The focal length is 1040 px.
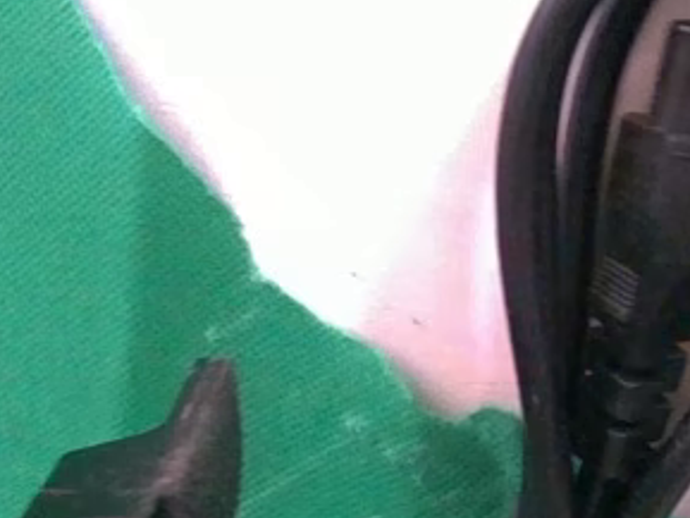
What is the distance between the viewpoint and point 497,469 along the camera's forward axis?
6.88 inches

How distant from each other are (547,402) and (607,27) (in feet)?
0.172

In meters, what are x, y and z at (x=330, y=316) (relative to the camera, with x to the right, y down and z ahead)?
(-0.002, 0.010, 0.181)

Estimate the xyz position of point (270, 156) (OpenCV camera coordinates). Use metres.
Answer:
(-0.012, -0.017, 0.178)

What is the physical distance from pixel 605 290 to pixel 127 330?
94 mm

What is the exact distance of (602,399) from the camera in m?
0.146

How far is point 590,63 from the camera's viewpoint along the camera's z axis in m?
0.139

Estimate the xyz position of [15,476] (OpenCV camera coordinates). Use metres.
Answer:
(-0.067, 0.045, 0.218)

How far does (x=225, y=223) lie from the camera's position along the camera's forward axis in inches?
7.25

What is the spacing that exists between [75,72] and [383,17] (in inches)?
2.25

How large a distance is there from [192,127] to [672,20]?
0.082 m

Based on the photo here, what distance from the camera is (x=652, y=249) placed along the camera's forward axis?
134 millimetres

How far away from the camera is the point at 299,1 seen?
0.169 metres

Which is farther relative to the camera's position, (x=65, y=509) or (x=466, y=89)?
(x=466, y=89)

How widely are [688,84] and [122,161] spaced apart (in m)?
0.100

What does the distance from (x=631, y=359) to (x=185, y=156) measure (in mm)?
85

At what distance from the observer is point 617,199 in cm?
13.9

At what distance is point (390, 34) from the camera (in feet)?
0.537

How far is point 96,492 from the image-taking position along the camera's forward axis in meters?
0.127
